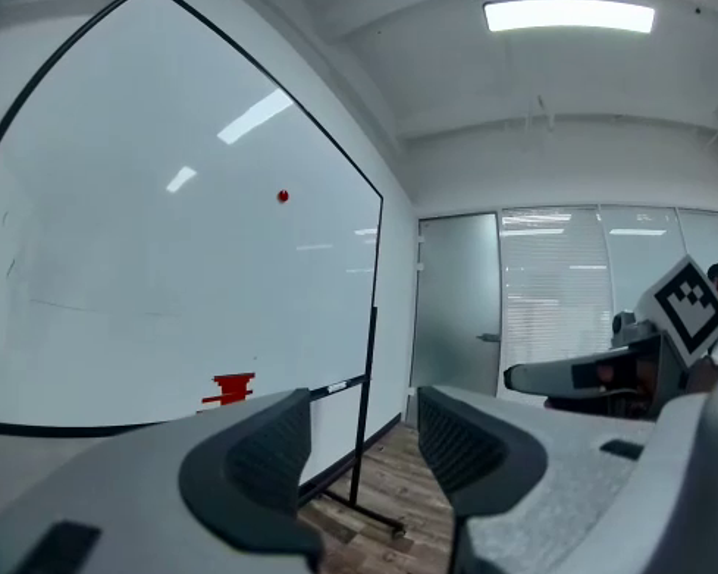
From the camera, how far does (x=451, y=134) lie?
8.167ft

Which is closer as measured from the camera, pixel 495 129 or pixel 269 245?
pixel 269 245

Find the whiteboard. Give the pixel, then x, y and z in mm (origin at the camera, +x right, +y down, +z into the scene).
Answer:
(163, 264), at (-354, -39, 327)

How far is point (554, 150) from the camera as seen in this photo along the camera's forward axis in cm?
177.2

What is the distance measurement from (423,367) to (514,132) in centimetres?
303.0

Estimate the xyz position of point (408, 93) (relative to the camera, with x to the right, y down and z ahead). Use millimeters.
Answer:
(540, -2152, 1947)

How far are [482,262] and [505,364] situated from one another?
3.421 feet

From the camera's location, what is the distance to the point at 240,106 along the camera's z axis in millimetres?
417

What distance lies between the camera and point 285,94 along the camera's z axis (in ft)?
1.734

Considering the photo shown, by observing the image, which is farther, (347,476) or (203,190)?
(347,476)

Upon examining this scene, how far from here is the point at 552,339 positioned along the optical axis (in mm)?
1602

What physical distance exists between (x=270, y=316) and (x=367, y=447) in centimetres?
163.5

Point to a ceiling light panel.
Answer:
(567,13)

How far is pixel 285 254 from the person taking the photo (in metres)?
0.582

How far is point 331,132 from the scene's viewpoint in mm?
1183

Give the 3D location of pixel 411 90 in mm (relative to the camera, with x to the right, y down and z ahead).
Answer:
(563, -2149, 1896)

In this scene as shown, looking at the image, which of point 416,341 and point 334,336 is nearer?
point 334,336

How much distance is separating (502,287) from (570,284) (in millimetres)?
669

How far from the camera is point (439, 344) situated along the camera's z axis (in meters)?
2.171
